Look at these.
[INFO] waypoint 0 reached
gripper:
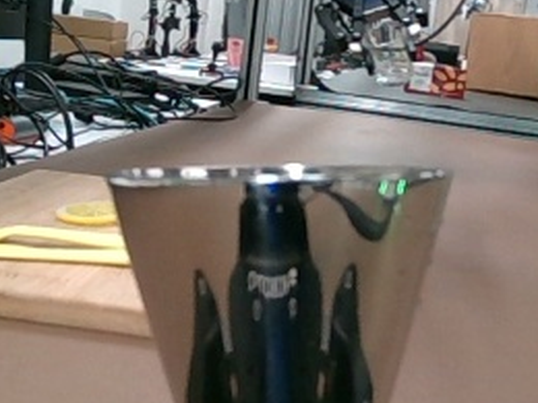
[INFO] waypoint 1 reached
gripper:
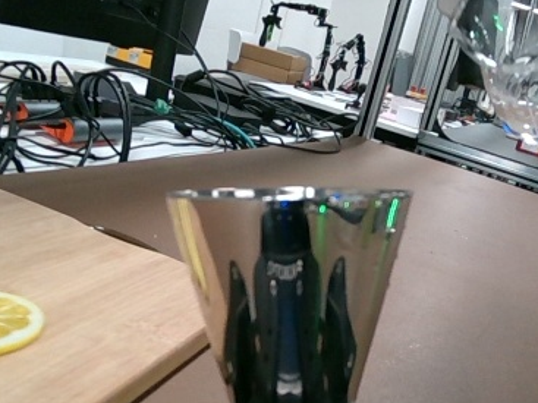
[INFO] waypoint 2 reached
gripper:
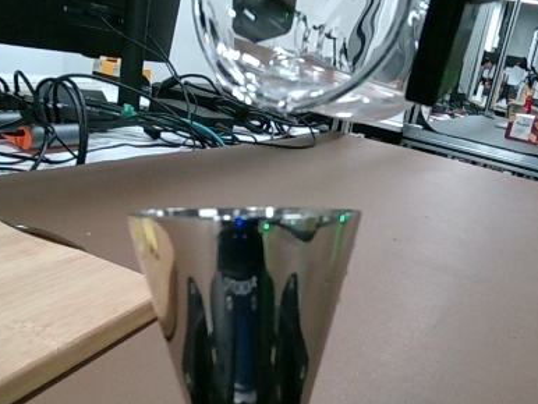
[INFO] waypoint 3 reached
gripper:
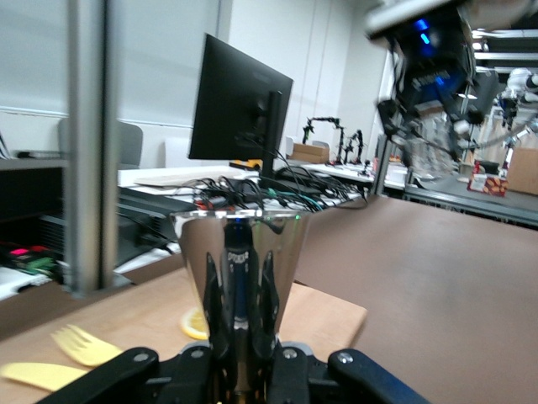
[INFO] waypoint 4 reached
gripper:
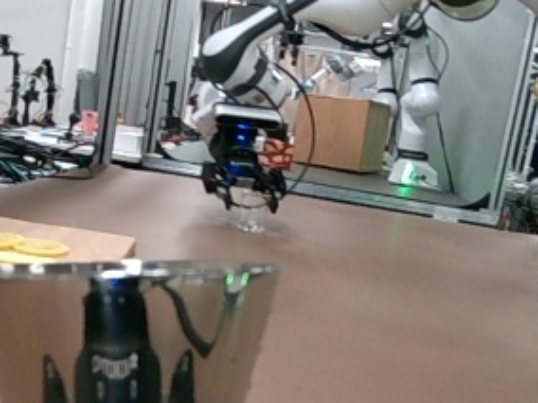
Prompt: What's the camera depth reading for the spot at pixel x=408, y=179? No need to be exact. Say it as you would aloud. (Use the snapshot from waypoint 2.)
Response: Ninety-four centimetres.

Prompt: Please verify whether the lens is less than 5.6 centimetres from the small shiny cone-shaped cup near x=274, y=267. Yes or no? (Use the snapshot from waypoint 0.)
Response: No.

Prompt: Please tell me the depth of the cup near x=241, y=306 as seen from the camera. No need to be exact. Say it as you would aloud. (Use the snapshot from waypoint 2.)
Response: Ten centimetres.

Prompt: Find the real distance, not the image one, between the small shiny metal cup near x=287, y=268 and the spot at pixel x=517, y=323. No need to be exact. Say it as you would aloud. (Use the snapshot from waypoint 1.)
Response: Forty-six centimetres.

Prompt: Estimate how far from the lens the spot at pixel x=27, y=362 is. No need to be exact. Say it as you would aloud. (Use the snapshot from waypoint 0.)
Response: Forty-three centimetres.

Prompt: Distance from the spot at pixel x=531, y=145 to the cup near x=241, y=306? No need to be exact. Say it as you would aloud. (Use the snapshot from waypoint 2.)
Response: Two hundred thirty-three centimetres.

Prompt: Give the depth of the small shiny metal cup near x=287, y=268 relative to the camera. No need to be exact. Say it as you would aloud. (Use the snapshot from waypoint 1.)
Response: Ten centimetres.

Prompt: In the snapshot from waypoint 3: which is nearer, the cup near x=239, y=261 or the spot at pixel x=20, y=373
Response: The cup near x=239, y=261.

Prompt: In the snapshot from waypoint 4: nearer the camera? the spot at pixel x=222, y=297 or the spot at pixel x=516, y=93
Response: The spot at pixel x=222, y=297.

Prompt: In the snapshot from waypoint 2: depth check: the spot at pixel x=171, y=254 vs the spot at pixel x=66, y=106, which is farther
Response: The spot at pixel x=66, y=106.

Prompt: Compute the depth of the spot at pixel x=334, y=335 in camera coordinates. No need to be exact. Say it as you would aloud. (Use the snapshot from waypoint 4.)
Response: Sixty-five centimetres.

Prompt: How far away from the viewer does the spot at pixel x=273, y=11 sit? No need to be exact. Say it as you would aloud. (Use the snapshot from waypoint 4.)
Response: One hundred thirty-two centimetres.

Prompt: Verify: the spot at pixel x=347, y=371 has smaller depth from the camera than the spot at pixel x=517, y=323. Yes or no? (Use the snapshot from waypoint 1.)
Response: Yes.

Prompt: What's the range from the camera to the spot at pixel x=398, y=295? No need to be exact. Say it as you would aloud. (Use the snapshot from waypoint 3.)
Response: Fifty centimetres.

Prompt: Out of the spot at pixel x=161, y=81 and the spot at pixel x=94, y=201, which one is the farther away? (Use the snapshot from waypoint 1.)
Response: The spot at pixel x=161, y=81.

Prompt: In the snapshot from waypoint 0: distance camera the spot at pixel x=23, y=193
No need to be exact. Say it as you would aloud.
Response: Seventy-one centimetres.

